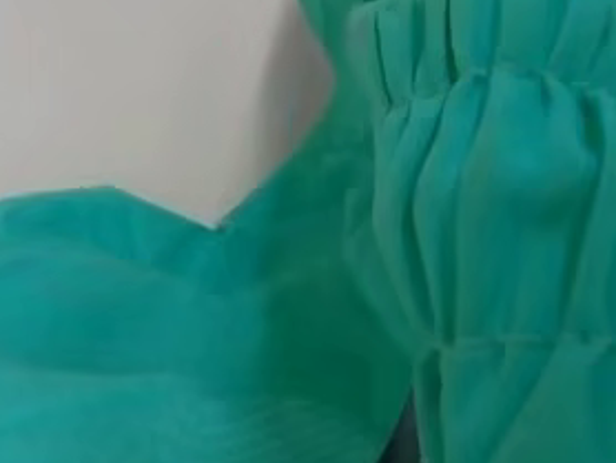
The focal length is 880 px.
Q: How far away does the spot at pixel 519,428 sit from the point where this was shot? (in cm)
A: 6.1 cm
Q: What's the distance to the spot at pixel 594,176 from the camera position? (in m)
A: 0.070 m
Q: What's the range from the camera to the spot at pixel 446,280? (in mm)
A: 69 mm
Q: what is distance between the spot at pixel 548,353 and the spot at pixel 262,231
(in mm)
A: 150 mm
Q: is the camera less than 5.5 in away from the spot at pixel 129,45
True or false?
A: False
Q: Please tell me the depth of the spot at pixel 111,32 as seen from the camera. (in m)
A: 0.322 m
